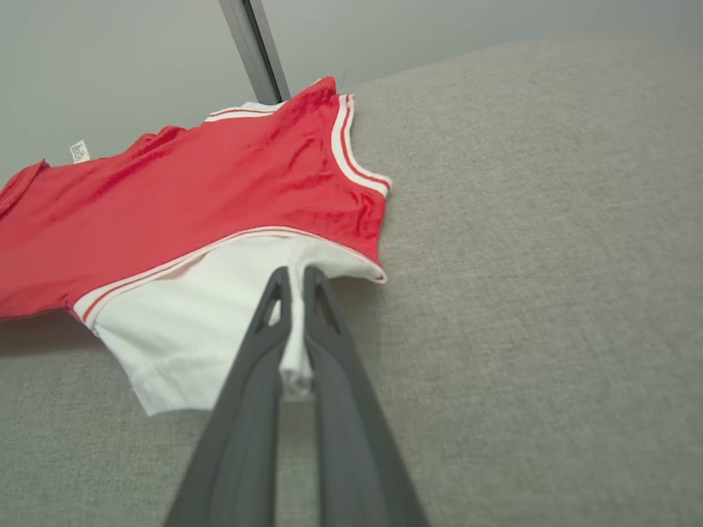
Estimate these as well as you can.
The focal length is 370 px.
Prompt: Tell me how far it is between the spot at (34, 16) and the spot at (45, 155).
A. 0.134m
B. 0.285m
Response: B

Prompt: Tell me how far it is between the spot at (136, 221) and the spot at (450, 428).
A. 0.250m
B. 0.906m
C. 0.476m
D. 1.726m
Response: A

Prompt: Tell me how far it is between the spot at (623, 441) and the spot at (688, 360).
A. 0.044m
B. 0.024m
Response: A

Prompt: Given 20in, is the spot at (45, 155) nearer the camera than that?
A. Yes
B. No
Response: B

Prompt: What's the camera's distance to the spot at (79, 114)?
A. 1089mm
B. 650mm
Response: B

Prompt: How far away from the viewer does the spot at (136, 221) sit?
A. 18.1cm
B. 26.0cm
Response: B

